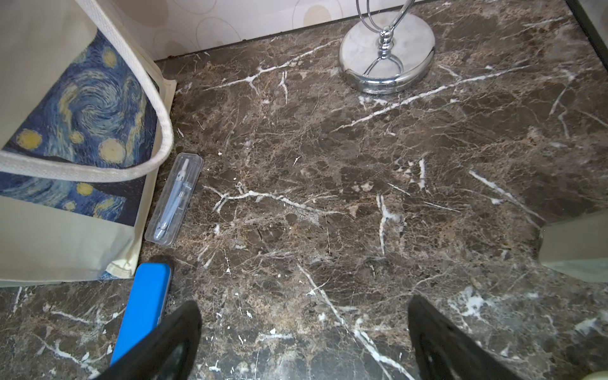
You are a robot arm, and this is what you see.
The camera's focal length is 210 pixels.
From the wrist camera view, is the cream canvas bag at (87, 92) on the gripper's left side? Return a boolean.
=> true
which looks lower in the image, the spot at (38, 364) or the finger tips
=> the spot at (38, 364)
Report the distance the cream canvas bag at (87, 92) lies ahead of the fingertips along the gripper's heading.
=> 19.2 cm
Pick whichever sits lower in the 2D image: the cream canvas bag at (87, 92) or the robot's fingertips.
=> the robot's fingertips
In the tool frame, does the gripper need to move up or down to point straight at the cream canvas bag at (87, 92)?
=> up
